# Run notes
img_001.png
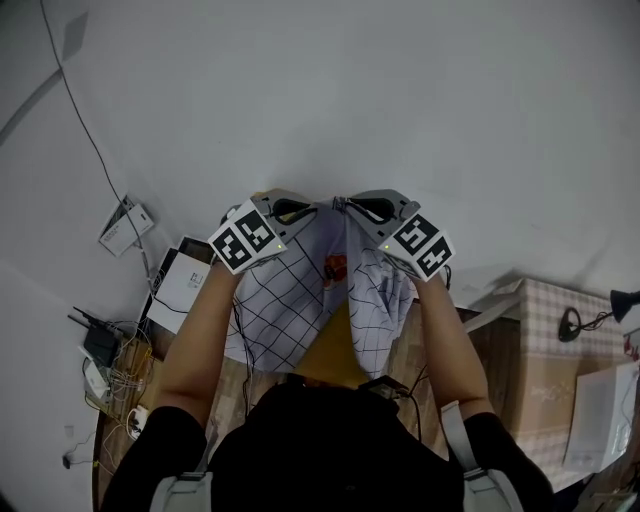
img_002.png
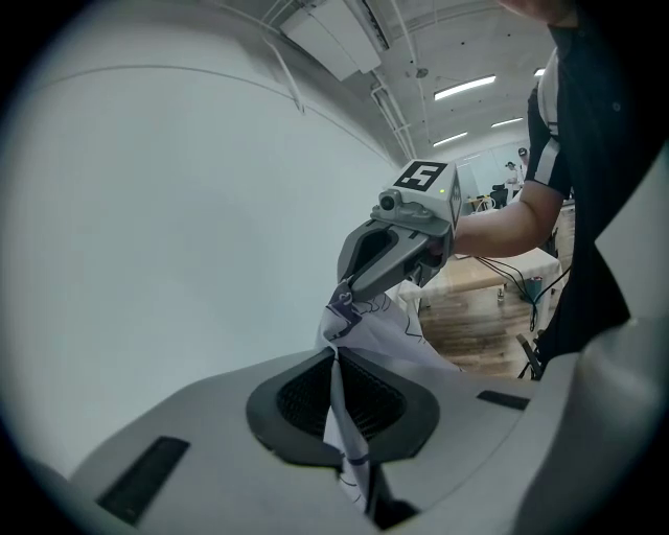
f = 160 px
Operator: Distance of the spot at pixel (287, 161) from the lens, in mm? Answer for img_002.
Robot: 563
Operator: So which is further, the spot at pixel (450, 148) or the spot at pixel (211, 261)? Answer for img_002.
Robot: spot at pixel (450, 148)
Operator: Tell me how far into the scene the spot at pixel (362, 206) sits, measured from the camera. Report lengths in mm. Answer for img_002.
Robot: 1037
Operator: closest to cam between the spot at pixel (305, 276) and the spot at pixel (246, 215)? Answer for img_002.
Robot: spot at pixel (246, 215)
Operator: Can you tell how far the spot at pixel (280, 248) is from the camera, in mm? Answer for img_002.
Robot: 474
